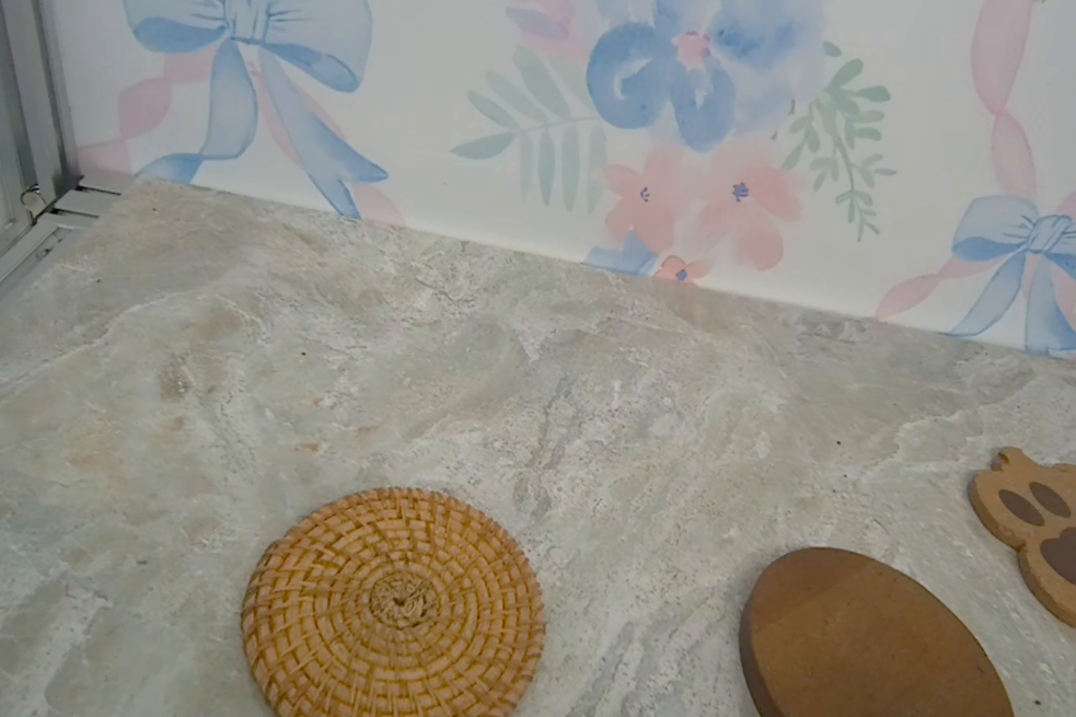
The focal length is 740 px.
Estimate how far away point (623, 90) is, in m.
0.478
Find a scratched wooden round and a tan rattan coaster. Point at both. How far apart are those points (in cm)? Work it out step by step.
Scratched wooden round: pixel (870, 677), depth: about 28.7 cm
Tan rattan coaster: pixel (389, 613), depth: about 26.9 cm
Difference in the image plane: about 18.6 cm
Depth difference = 28.7 - 26.9 = 1.8 cm
Total distance = sqrt(difference in the image plane^2 + depth difference^2) = sqrt(18.6^2 + 1.8^2) = 18.7 cm
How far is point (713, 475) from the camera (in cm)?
37.3
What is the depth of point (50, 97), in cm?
44.9
